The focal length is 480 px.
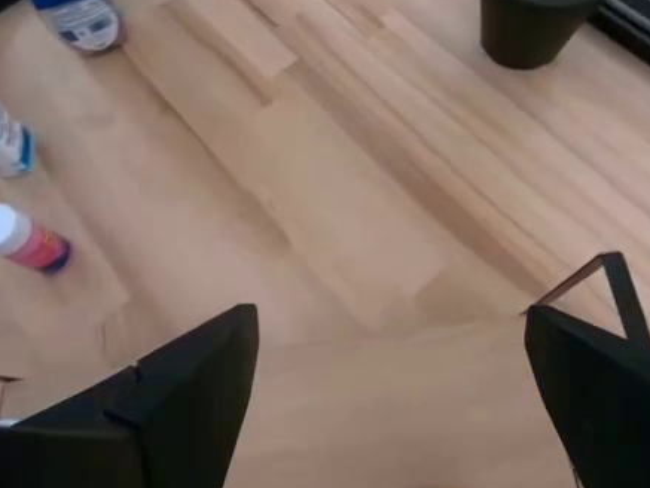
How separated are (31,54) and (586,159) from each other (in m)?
0.60

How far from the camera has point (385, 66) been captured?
0.50m

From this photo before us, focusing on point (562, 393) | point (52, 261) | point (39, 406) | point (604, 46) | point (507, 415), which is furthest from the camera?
point (604, 46)

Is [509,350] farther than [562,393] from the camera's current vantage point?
Yes

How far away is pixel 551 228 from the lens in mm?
415

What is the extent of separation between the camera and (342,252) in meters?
0.43

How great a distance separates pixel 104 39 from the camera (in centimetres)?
52.8

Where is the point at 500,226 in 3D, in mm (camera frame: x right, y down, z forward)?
(156, -15, 420)

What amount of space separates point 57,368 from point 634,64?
0.61m

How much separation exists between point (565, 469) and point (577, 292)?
0.15 m

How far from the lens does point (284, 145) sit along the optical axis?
1.566 ft

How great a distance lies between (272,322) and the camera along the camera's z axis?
1.363 ft

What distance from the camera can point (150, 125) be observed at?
50.5cm

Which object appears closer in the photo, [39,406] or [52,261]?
[39,406]

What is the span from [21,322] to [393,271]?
335 millimetres

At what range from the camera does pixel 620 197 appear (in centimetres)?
41.7

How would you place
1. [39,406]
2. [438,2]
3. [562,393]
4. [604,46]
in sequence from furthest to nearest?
[438,2] → [604,46] → [39,406] → [562,393]

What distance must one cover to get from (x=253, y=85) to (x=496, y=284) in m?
0.32

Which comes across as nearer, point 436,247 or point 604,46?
point 436,247

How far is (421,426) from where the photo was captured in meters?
0.33

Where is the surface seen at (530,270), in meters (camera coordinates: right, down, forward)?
(0.176, 0.022, 0.404)

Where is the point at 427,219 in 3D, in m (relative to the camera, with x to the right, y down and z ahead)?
(0.093, -0.022, 0.432)

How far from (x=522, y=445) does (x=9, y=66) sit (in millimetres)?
639
